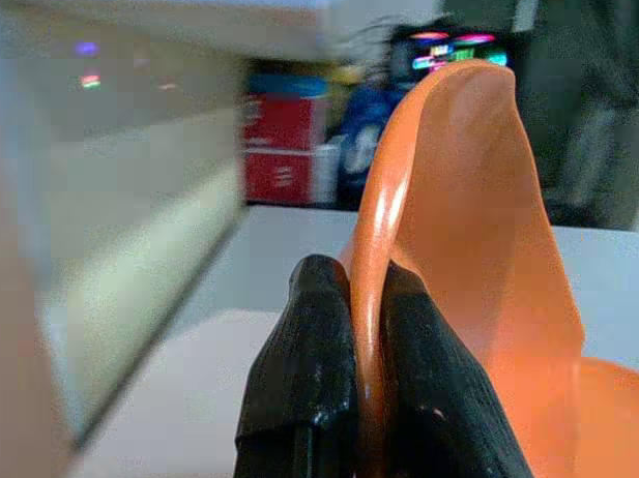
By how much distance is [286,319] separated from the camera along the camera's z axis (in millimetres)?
68

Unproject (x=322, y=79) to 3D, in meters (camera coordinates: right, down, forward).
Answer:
(0.006, -0.339, 0.892)

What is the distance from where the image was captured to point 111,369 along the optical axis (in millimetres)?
372

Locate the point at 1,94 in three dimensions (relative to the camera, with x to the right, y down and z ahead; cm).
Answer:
(-18.2, -8.3, 24.0)

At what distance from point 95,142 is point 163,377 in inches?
7.84

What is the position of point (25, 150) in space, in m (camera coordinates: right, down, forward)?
(-0.183, -0.055, 0.260)

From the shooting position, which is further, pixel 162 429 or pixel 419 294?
pixel 162 429

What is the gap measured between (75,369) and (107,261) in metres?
0.09

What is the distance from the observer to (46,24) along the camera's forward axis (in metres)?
0.27

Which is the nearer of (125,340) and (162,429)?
(162,429)

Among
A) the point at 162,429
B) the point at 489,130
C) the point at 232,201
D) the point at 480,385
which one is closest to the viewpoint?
the point at 480,385

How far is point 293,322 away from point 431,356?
0.070 ft

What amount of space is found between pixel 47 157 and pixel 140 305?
0.623ft

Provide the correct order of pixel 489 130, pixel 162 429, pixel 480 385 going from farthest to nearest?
pixel 162 429 → pixel 489 130 → pixel 480 385

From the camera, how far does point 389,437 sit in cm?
6.1

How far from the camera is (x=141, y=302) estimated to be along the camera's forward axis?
426 millimetres

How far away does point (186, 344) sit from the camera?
0.40 m

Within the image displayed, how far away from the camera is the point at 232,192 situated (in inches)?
30.98

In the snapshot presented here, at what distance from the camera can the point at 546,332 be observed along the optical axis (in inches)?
7.52

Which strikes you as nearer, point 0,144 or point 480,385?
point 480,385

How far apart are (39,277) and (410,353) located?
0.29m

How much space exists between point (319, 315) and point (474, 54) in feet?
4.23

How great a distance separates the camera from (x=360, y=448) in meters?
0.06
